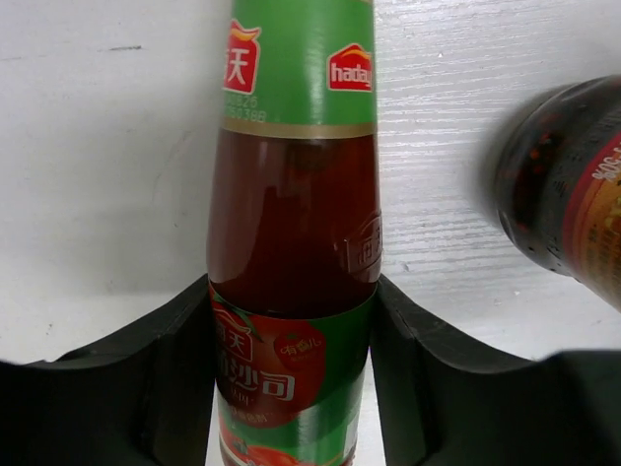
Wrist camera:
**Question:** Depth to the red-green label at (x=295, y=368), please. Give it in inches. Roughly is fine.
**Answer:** 4

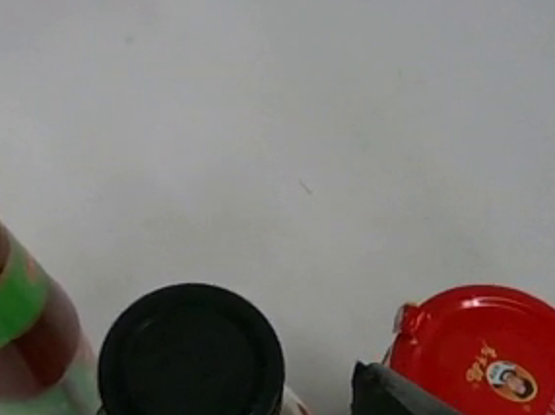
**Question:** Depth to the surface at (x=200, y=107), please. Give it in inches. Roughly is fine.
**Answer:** 18

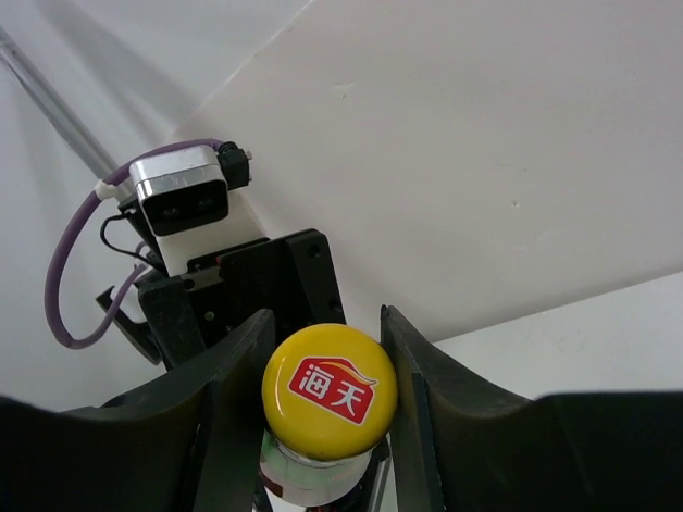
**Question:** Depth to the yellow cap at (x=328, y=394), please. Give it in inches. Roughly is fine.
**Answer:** 4

